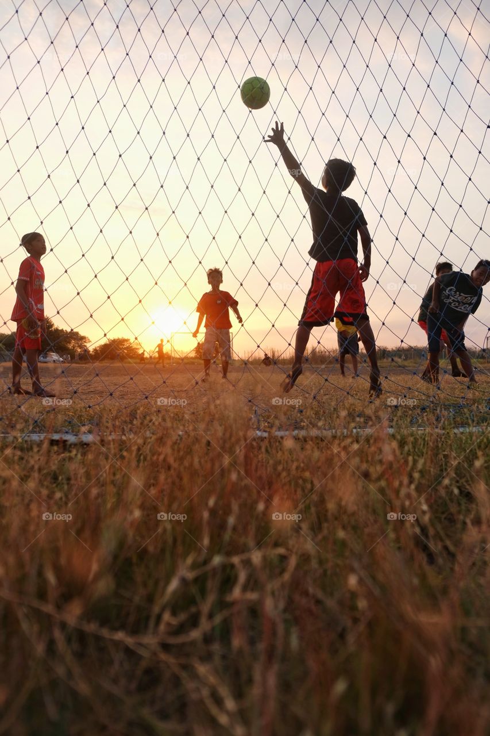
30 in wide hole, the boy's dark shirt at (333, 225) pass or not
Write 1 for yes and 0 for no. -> 1
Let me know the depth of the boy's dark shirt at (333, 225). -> Looks like 480.0 cm.
